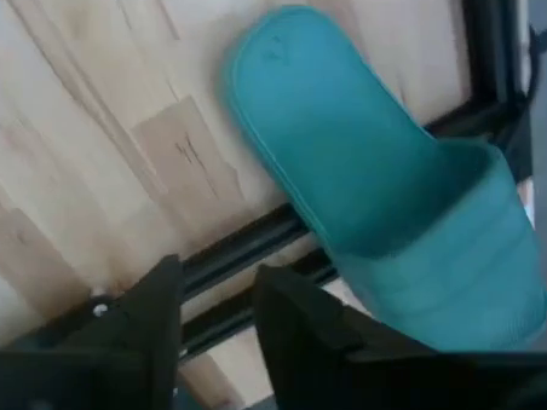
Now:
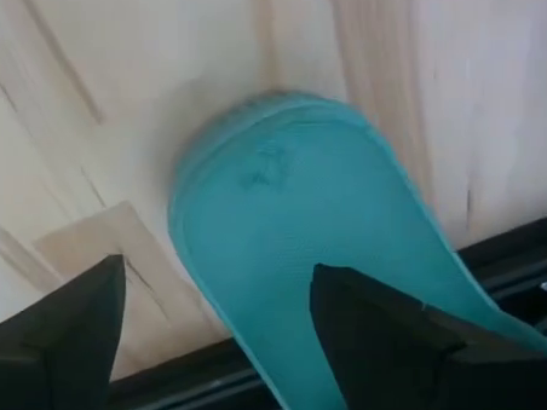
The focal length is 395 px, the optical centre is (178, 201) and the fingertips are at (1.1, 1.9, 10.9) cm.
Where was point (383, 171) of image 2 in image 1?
[341, 43]
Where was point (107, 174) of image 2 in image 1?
[179, 76]
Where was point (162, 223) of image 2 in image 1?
[212, 111]
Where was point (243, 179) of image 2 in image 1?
[264, 56]
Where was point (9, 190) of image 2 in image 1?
[122, 88]
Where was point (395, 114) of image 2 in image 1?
[340, 9]
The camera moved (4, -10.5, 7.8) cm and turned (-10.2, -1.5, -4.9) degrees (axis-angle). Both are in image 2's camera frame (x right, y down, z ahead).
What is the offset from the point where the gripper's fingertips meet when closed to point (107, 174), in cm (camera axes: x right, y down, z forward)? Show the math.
Same point in image 1: (179, 76)
Lens distortion: small
Corrected for the turn = (179, 76) rotated by (10.2, 1.5, 4.9) degrees = (205, -6)
Disparity in y = -6 − 174 = -180 px
Pixels from centre = -6 − 201 = -207 px
Depth = (focal length × move down − pixels from centre × move ahead) / disparity = (395 × (-10.5) − (-207) × 7.8) / (-180) = (-4147.5 − (-1614.6)) / (-180) = -2532.9 / (-180) = 14.1 cm
Right of the camera = (x − centre x) × depth / focal length = (107 − 178) × 14.1 / 395 = -2.5 cm
Down from the camera = (y − centre y) × depth / focal length = (174 − 201) × 14.1 / 395 = -1.0 cm
From the fingertips = (right, down, depth) − fingertips = (-2.5, -1.0, 14.1) − (1.1, 1.9, 10.9) = (-3.6, -2.9, 3.2) cm
Between the fingers? no
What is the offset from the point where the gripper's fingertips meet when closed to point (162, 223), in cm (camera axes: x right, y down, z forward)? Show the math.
Same point in image 1: (212, 111)
Lens distortion: small
Corrected for the turn = (212, 111) rotated by (10.2, 1.5, 4.9) degrees = (236, 37)
Disparity in y = 37 − 223 = -186 px
Pixels from centre = 37 − 201 = -164 px
Depth = (focal length × move down − pixels from centre × move ahead) / disparity = (395 × (-10.5) − (-164) × 7.8) / (-186) = (-4147.5 − (-1279.2)) / (-186) = -2868.3 / (-186) = 15.4 cm
Right of the camera = (x − centre x) × depth / focal length = (162 − 178) × 15.4 / 395 = -0.6 cm
Down from the camera = (y − centre y) × depth / focal length = (223 − 201) × 15.4 / 395 = 0.9 cm
From the fingertips = (right, down, depth) − fingertips = (-0.6, 0.9, 15.4) − (1.1, 1.9, 10.9) = (-1.7, -1.0, 4.5) cm
Between the fingers? no
